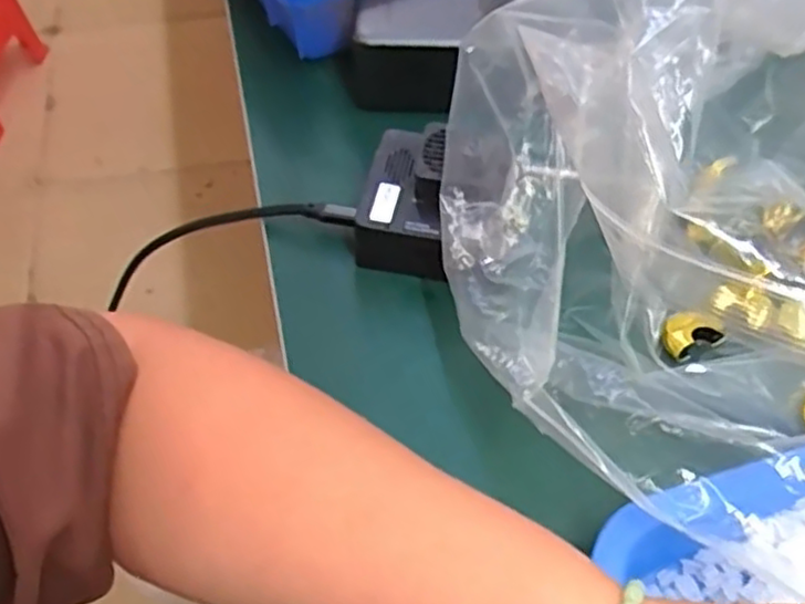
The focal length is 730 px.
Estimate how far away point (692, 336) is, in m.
0.340
